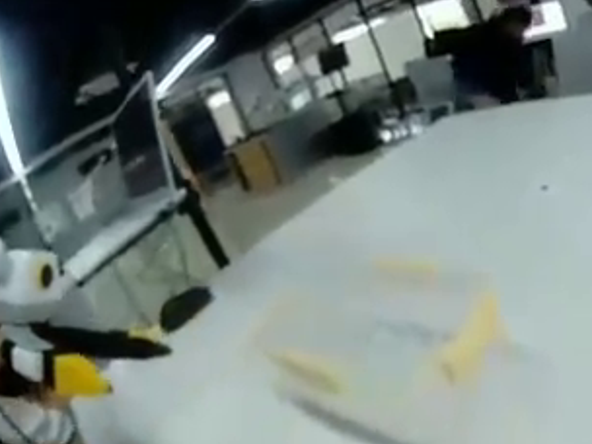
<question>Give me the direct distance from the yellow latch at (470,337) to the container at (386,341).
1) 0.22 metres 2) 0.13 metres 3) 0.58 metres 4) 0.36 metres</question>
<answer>2</answer>
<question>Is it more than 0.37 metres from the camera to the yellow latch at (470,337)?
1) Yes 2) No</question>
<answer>2</answer>
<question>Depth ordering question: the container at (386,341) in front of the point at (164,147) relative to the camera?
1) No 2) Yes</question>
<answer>2</answer>
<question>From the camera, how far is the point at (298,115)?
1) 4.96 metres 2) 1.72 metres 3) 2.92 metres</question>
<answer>1</answer>
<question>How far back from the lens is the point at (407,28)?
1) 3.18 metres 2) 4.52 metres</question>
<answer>2</answer>
